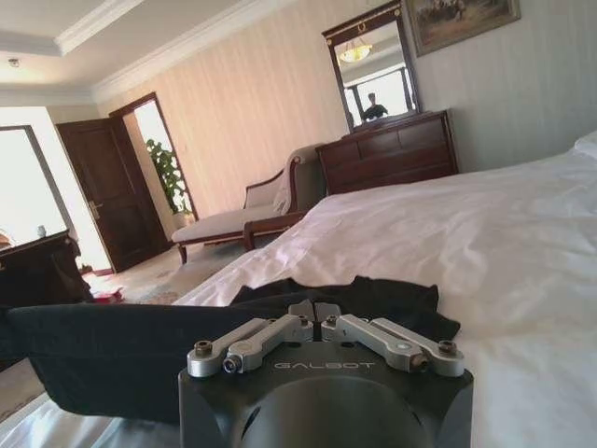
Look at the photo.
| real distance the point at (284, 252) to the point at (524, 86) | 2.90 metres. |
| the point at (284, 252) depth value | 1.19 metres. |
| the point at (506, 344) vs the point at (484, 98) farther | The point at (484, 98). |
